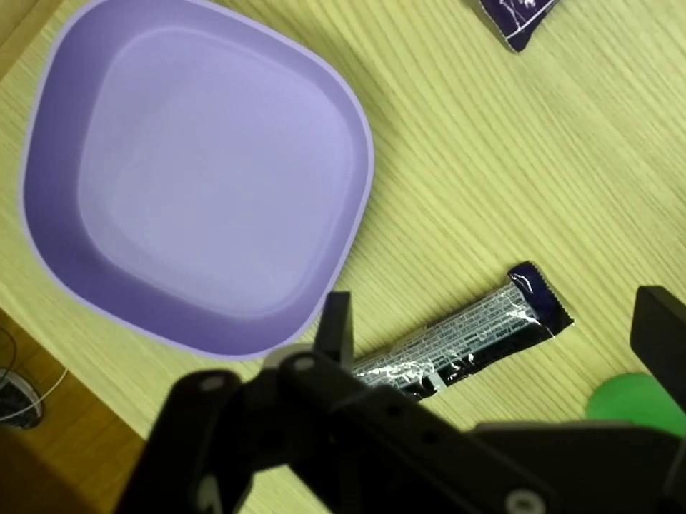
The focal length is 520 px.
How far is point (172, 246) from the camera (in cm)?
32.0
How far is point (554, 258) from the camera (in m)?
0.304
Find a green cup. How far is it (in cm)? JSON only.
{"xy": [637, 402], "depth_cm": 27.7}
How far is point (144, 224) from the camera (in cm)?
31.8
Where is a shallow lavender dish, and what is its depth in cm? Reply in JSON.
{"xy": [218, 172], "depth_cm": 30.7}
